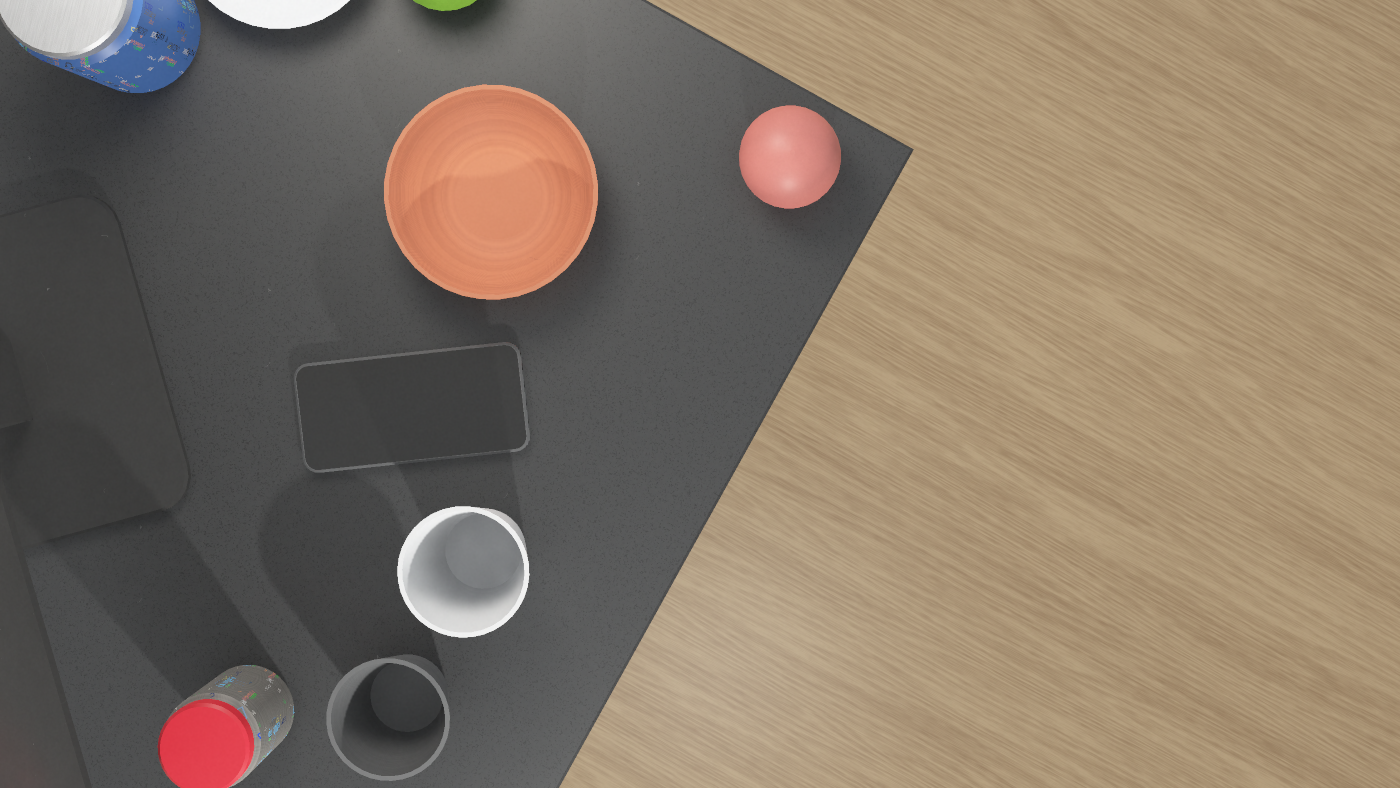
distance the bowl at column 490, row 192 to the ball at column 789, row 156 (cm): 20.8
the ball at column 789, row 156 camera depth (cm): 111.9
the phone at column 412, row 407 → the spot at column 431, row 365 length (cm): 3.1
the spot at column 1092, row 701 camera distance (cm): 215.5
